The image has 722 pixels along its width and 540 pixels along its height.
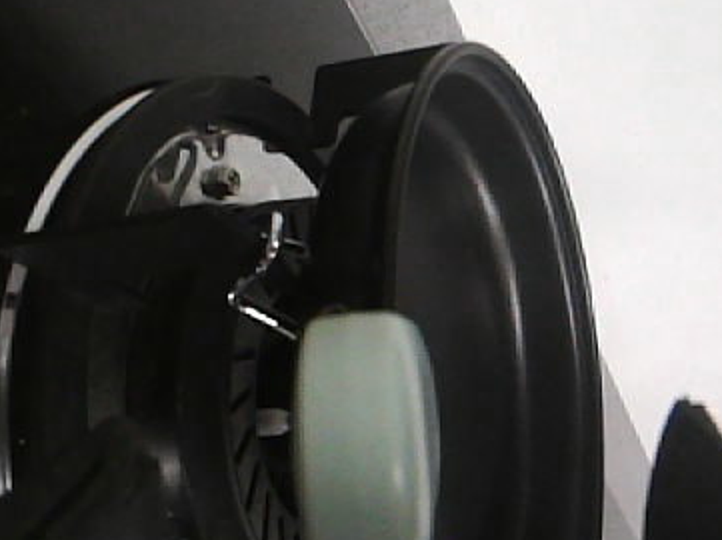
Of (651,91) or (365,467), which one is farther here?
(651,91)

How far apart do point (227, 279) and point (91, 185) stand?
0.168ft

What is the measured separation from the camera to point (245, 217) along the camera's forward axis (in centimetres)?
18.1

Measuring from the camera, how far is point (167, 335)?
0.23m

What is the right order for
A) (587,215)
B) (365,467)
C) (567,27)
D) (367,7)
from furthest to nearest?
(587,215) > (567,27) > (367,7) > (365,467)

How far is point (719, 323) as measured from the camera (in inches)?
26.60

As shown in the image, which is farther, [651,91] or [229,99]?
[651,91]

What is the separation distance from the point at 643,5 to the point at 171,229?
354mm

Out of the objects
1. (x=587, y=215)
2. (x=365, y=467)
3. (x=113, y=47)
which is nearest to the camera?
(x=365, y=467)

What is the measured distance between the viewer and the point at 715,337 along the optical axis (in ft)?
2.27

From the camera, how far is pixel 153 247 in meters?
0.18

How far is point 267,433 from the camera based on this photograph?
0.24m

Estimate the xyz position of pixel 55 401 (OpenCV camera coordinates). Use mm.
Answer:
(-62, 27, 204)

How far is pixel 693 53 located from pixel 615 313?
25.2cm

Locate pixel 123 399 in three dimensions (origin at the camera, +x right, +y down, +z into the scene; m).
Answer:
(-0.053, 0.029, 0.224)

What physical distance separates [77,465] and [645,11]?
0.43 meters

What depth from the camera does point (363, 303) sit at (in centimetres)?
18.2

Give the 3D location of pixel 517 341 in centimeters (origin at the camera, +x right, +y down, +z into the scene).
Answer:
(5.1, 2.3, 31.8)

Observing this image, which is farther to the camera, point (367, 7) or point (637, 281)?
point (637, 281)

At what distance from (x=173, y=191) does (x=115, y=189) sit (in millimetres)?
23

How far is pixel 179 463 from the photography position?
0.23 metres

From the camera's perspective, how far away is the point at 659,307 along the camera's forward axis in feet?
2.21

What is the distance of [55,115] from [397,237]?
0.306 feet
